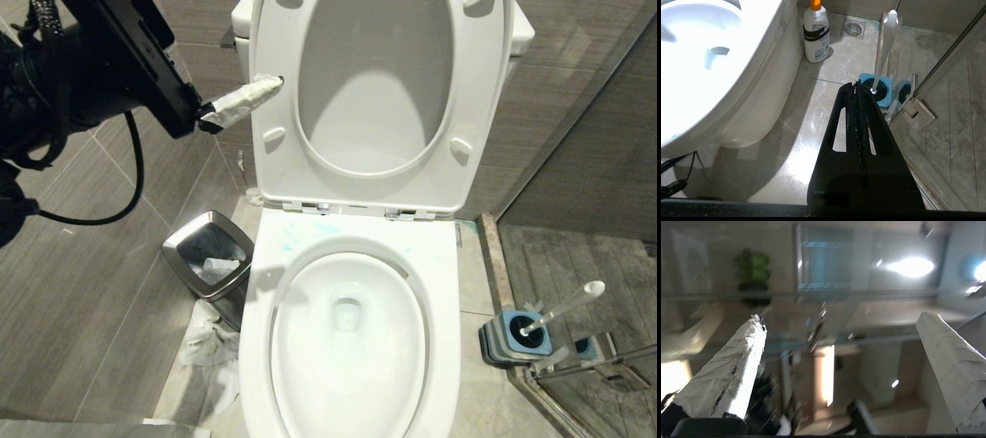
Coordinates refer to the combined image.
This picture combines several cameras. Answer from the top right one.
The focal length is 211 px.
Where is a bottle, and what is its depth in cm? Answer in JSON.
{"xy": [815, 32], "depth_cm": 66.0}
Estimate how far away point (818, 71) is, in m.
0.788
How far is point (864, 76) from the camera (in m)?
0.609
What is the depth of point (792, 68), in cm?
74.5
